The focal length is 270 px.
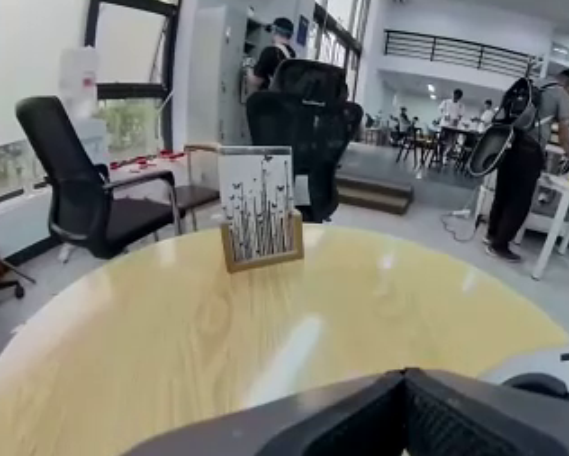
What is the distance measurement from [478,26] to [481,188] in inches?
112.63

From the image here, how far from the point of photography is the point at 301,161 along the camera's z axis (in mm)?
1280

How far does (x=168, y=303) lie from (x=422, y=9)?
5.116 m

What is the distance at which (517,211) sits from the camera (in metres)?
1.606

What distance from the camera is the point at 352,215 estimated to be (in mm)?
2640

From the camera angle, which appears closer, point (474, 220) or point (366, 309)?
point (366, 309)

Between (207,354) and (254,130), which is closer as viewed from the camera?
(207,354)

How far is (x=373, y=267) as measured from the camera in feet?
1.163

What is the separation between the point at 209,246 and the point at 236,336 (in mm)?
182

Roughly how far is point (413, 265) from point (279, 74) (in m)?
1.026

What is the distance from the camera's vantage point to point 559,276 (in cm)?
137.4

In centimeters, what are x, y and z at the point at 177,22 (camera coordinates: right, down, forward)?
(-126.0, -206.5, 260.4)

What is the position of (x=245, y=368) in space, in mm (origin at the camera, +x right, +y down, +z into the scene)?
(-38, 115, 222)

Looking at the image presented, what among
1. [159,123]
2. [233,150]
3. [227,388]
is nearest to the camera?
[227,388]

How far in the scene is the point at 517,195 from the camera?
1.576 meters

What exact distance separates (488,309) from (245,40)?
325.4 cm

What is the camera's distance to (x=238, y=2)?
2838 mm

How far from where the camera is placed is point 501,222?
1758 millimetres

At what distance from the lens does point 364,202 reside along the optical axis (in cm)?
281.0

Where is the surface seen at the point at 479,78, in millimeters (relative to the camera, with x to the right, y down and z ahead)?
(2794, -2438, 3157)

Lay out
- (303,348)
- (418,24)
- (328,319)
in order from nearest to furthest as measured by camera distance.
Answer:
(303,348) < (328,319) < (418,24)

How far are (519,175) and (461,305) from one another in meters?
2.040

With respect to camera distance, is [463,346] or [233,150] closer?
[463,346]
